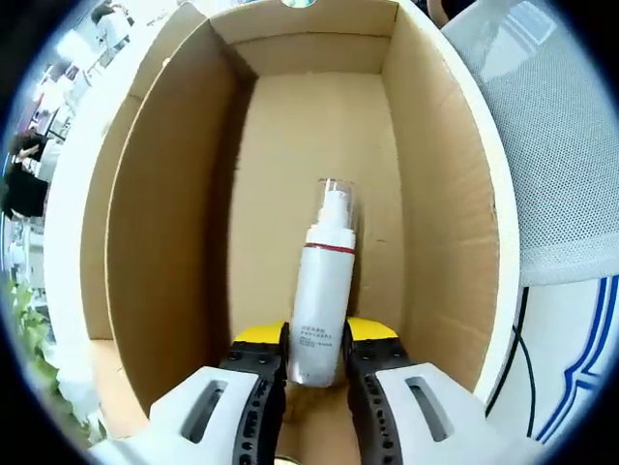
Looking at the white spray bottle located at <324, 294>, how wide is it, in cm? Looks like 2.9 cm.
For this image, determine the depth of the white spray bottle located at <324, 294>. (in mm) I'd say 101 mm.
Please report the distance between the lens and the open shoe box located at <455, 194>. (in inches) About 3.0 in from the camera.
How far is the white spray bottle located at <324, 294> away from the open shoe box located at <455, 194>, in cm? They're about 8.0 cm apart.
